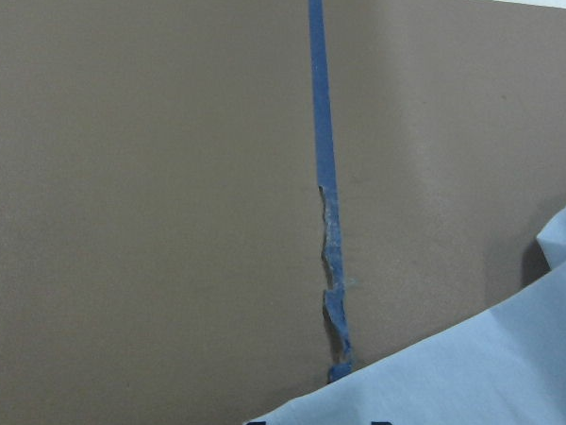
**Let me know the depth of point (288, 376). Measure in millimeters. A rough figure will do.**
174

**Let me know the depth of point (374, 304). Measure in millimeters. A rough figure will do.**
195

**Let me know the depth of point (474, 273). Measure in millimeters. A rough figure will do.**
208

